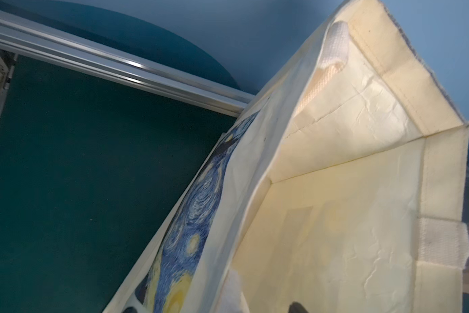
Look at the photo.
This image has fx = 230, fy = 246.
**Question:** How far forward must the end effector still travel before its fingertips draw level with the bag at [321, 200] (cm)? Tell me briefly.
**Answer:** 20.5 cm or so.

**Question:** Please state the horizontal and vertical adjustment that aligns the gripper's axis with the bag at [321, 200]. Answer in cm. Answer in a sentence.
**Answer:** The gripper should go 15.4 cm to the right and 9.3 cm down.

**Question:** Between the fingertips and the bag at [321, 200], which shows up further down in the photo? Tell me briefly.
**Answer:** The fingertips are further down in the photo.

